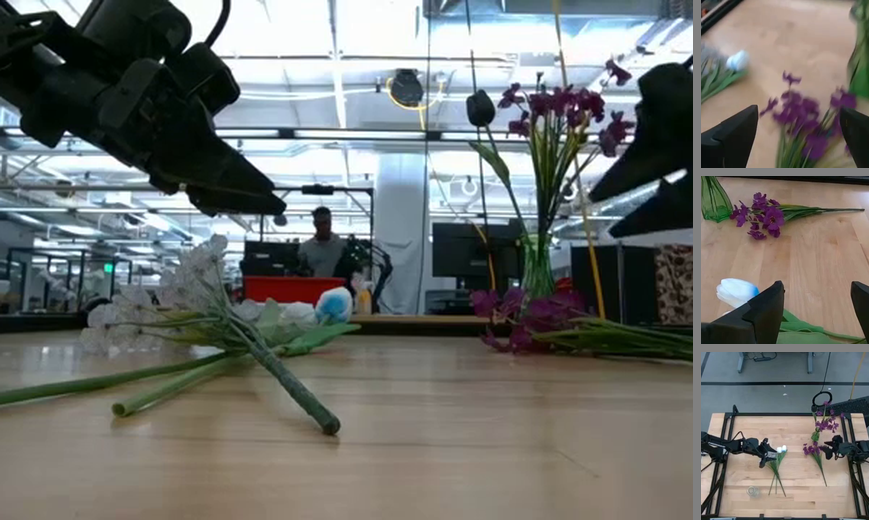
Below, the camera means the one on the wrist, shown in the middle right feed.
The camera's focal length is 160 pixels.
Query: Distance of the bud seen at (737,292) from the gripper fingertips?
[A] 2.2 inches [B] 1.2 inches [C] 4.3 inches [D] 0.6 inches
Result: [C]
